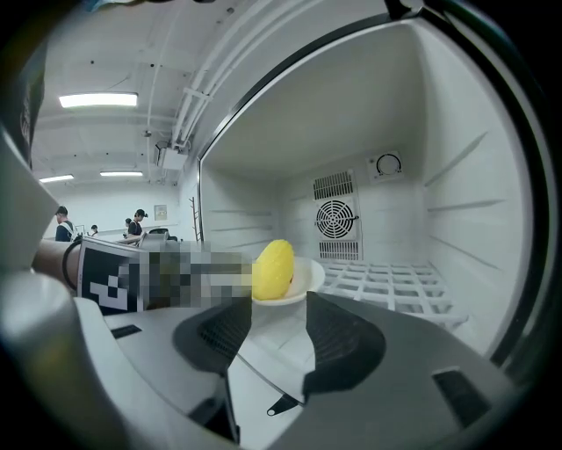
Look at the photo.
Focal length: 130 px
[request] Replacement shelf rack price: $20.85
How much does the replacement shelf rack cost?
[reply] The replacement shelf rack costs $20.85.
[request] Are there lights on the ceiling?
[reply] Yes, there are.
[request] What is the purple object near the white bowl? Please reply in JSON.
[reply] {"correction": "the object at the white bowl is yellow, not purple", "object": "a bumpy, rounded yellow item"}
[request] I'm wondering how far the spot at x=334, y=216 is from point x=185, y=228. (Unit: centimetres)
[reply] About 410 centimeters.
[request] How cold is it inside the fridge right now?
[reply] Can't tell from the photo.
